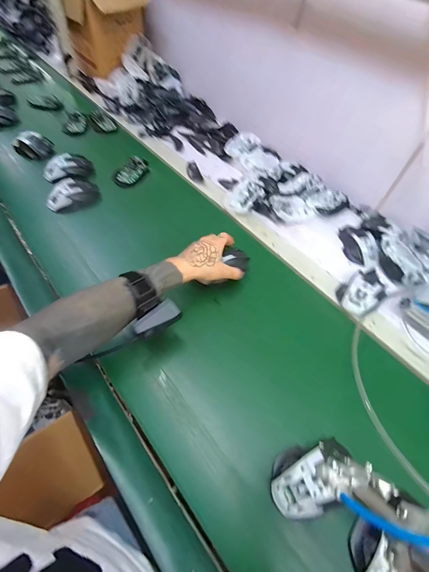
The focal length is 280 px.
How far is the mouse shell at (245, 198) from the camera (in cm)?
68.6
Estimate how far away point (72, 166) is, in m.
0.685
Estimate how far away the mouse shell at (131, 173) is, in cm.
73.0
